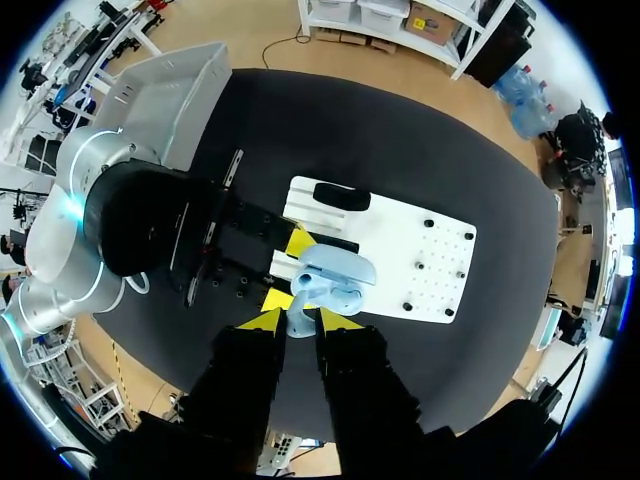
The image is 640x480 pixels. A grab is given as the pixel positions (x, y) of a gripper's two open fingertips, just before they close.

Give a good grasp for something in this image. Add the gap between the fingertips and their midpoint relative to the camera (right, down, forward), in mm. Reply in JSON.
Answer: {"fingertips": [[307, 191], [372, 207]], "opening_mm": 86, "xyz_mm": [42, -43, 265]}

